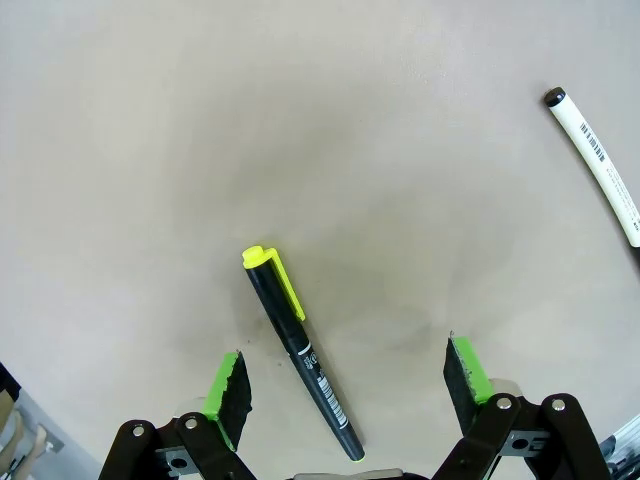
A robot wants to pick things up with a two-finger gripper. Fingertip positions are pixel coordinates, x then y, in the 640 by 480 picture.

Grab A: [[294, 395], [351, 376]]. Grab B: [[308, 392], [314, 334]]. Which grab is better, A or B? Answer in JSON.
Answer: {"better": "A", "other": "too_narrow"}

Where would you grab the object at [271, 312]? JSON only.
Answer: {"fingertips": [[284, 381], [349, 365]]}

